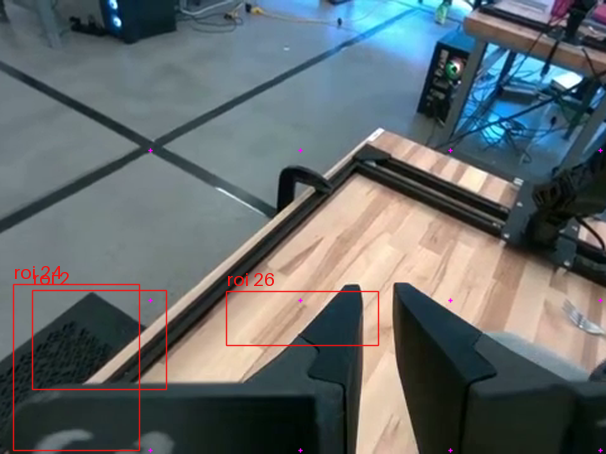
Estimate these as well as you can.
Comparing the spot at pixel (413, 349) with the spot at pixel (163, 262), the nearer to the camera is the spot at pixel (413, 349).
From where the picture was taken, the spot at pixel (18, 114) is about two hundred forty-six centimetres away.
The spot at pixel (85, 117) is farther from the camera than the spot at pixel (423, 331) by two hundred forty-one centimetres.
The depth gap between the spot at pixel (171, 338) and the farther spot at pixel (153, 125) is one hundred ninety-five centimetres.
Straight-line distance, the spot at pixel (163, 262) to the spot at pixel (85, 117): one hundred twenty-nine centimetres.
